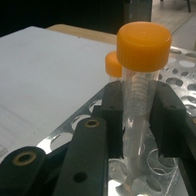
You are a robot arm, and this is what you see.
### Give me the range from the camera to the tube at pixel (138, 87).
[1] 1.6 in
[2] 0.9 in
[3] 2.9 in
[3] 2.9 in

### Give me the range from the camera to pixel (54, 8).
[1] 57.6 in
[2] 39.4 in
[2] 39.4 in

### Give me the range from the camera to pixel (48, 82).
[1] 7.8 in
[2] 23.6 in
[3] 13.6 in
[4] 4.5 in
[3] 13.6 in

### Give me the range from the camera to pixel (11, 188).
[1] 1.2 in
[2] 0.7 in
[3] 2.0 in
[3] 2.0 in

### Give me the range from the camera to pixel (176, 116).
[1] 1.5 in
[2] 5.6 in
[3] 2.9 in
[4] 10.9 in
[3] 2.9 in

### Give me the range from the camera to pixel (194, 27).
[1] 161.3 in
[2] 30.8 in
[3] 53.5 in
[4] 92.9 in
[4] 92.9 in

